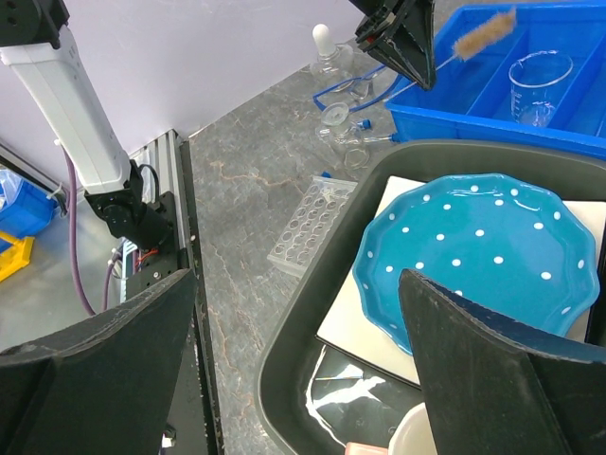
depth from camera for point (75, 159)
Maybe 0.459 metres.
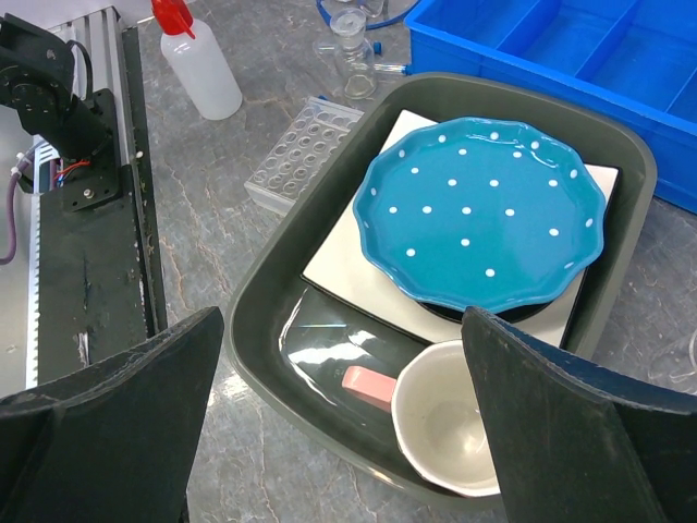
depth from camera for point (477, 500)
Maybe 0.260 metres.
